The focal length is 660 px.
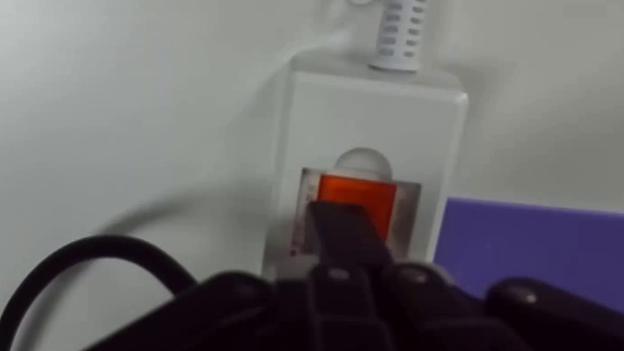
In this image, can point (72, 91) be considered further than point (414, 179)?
Yes

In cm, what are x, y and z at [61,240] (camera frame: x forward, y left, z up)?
(23.4, 9.2, -2.4)

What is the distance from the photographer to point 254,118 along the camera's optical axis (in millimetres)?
221

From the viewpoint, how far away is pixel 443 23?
8.42 inches

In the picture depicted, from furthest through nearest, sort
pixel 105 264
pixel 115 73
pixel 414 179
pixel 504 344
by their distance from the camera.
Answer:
1. pixel 105 264
2. pixel 115 73
3. pixel 414 179
4. pixel 504 344

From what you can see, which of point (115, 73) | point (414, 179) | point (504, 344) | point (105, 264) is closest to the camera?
point (504, 344)

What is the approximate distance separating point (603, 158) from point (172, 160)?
0.142 m

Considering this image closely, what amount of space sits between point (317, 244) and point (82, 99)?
110 mm

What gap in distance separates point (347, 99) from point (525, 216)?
0.090 m

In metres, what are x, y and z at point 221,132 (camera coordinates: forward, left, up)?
(0.222, 0.031, 0.015)

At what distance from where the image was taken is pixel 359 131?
0.182m

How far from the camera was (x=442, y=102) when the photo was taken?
7.09 inches

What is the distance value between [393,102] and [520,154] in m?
0.068

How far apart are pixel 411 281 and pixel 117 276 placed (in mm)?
142

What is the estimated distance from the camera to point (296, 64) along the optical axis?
0.627 feet

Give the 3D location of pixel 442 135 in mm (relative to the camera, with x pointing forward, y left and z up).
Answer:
(183, -34, 11)

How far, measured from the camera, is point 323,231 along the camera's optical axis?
0.499ft

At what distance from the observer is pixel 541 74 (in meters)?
0.221

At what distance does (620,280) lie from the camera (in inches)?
9.62

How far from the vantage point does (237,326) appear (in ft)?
0.365

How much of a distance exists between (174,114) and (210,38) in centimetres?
2.8

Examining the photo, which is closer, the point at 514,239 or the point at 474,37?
the point at 474,37

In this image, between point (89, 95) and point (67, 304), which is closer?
point (89, 95)
